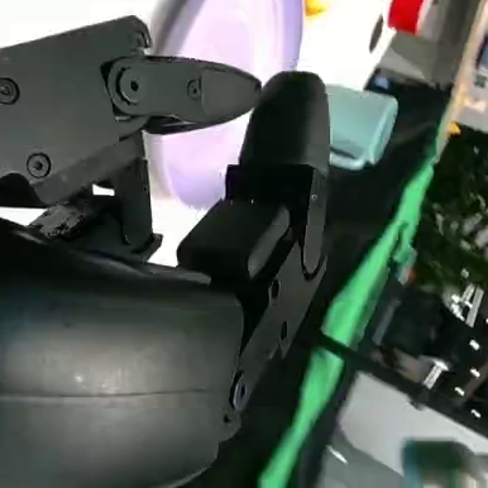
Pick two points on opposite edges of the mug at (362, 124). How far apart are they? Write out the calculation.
True size ≈ 8.9 cm
Edges: (362, 91), (362, 167)
Apparent size = 167 - 91 = 76 px
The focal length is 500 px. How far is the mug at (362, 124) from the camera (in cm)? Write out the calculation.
Distance from the camera = focal length * true size / apparent size = 500 * 8.9 / 76 = 58.6 cm
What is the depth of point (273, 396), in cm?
84.8
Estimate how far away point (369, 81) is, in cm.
125.2
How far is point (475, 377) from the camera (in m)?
4.518
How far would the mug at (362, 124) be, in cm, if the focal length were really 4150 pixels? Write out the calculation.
Distance from the camera = focal length * true size / apparent size = 4150 * 8.9 / 76 = 486.0 cm
